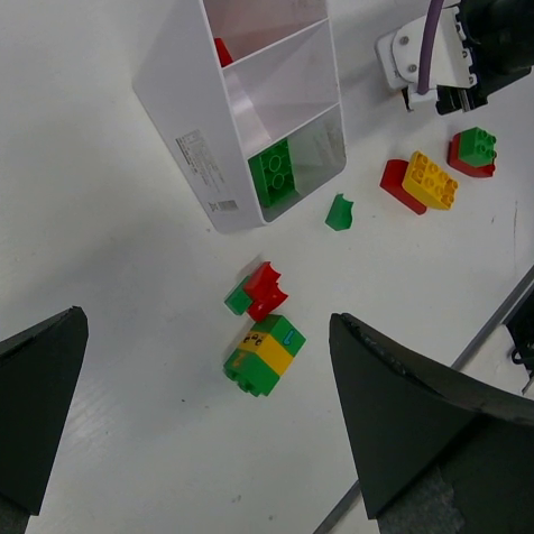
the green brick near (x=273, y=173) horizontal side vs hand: right
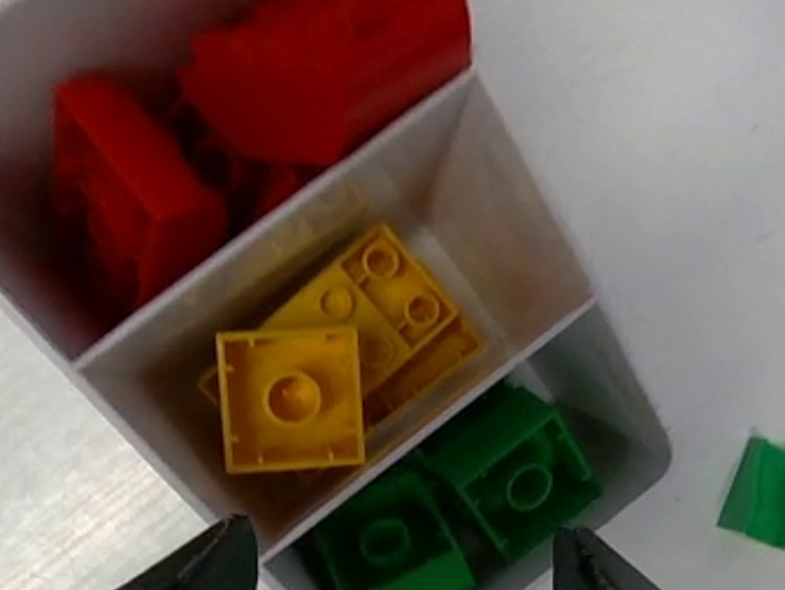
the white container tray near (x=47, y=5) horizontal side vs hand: left
